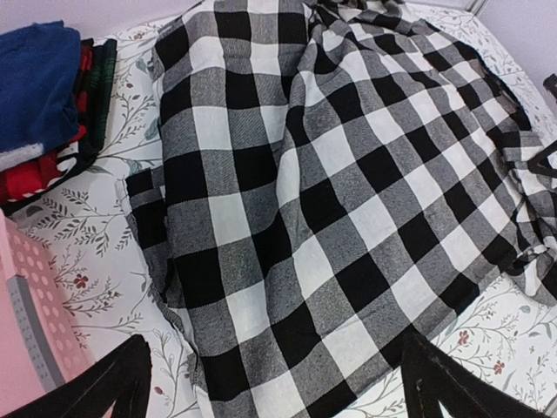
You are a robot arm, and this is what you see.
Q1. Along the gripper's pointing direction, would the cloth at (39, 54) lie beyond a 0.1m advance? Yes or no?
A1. yes

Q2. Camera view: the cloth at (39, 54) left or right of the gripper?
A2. left

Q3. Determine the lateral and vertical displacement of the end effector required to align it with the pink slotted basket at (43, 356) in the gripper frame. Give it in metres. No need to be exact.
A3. left by 0.14m, down by 0.05m

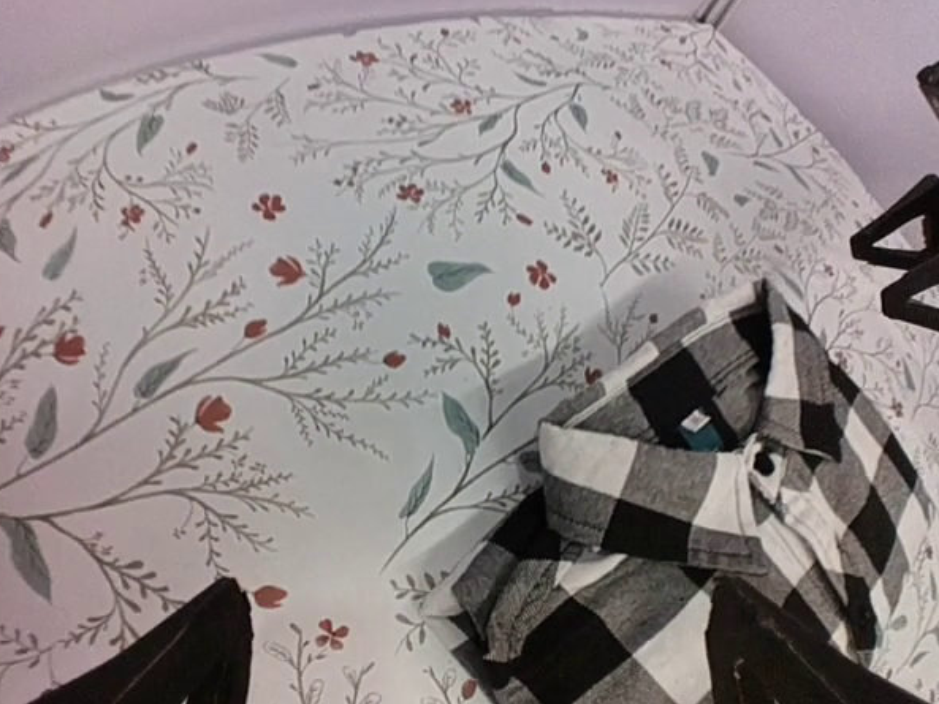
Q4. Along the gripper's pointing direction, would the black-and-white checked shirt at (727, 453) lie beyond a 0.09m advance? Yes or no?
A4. yes

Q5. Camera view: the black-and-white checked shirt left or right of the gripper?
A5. right

